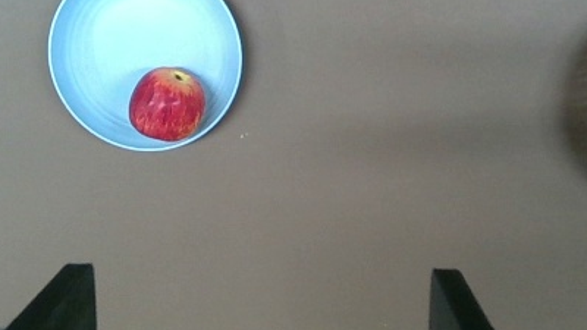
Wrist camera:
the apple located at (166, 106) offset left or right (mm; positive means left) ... 118
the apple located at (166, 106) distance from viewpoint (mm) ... 547
